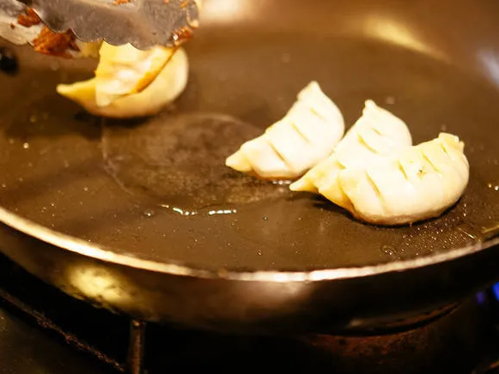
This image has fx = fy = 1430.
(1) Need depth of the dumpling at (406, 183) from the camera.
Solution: Its depth is about 65.6 cm.
